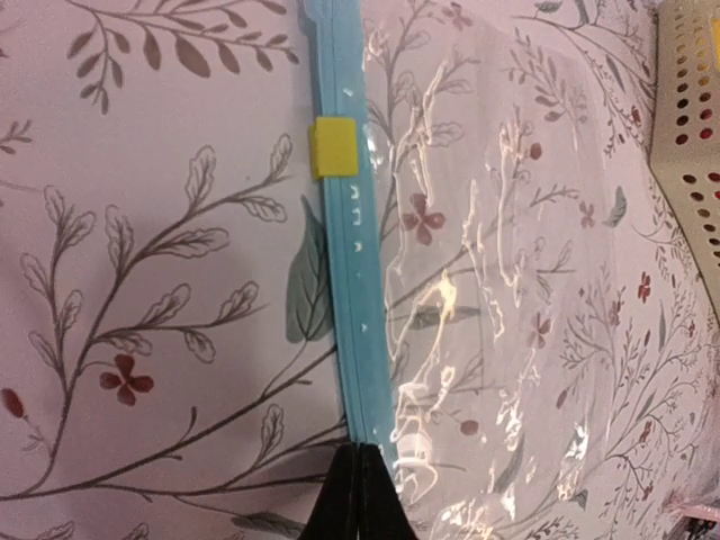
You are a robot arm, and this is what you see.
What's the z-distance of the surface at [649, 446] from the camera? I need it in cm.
The estimated depth of the surface at [649, 446] from the camera is 18.0 centimeters.
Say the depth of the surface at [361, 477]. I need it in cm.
The surface at [361, 477] sits 7.9 centimeters from the camera.
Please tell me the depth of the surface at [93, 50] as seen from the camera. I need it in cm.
Seen from the camera, the surface at [93, 50] lies at a depth of 7.0 centimeters.
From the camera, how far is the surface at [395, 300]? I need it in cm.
In this image, the depth of the surface at [395, 300] is roughly 10.2 centimeters.
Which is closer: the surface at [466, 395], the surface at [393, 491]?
Of the surface at [466, 395] and the surface at [393, 491], the one in front from the camera's view is the surface at [393, 491].
